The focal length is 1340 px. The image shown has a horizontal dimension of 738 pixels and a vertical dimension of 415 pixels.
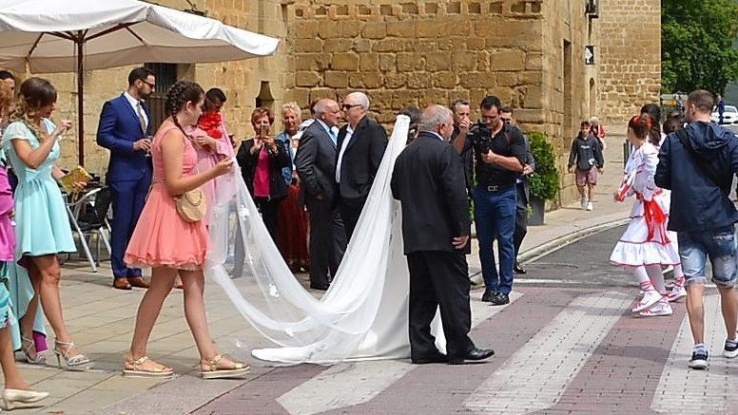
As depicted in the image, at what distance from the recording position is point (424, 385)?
8258mm

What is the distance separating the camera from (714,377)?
8469 mm

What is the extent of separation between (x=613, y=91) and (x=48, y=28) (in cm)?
4413

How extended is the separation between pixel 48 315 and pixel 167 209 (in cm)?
105

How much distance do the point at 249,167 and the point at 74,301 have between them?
104 inches

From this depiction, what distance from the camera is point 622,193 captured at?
11.8 m

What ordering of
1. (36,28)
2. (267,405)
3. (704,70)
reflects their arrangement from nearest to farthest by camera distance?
(267,405) < (36,28) < (704,70)

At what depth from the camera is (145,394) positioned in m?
7.88

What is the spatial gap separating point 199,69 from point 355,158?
7.99 m

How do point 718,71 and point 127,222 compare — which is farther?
point 718,71

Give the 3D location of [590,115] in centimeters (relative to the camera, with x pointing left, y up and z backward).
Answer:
(-682, 285, -4134)

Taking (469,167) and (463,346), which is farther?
(469,167)

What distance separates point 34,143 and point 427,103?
14.3 m

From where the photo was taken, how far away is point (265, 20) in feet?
72.0

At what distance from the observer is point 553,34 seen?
22.8 metres

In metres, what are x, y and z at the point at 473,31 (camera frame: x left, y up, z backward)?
(-1.71, 2.89, -22.05)

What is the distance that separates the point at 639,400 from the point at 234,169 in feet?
9.95

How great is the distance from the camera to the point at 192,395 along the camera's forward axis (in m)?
7.92

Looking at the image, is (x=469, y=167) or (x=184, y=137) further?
(x=469, y=167)

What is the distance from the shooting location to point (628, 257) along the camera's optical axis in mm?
11562

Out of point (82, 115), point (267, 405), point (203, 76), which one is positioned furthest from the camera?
point (203, 76)

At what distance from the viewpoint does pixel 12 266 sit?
857cm

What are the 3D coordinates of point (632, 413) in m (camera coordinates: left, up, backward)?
(-1.45, -1.13, -7.36)
